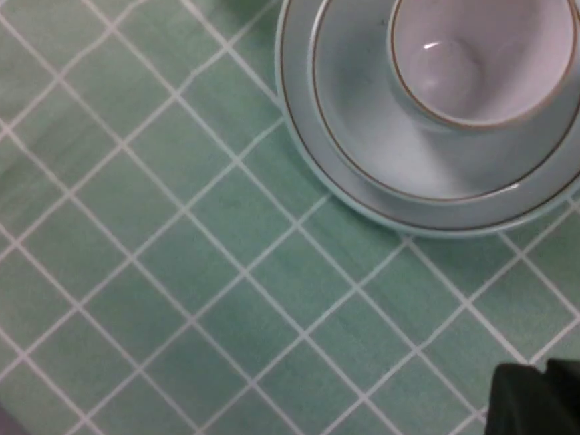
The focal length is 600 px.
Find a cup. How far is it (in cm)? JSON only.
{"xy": [480, 52], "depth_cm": 31.7}
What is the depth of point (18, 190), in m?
0.327
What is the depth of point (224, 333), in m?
0.331
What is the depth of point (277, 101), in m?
0.326
